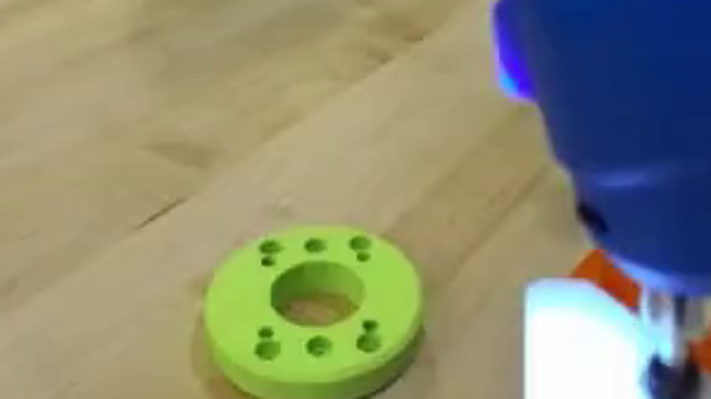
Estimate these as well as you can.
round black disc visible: 0
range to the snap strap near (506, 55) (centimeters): no snap strap in view
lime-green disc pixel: (317, 319)
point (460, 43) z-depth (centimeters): 55
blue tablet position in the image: blue tablet not visible
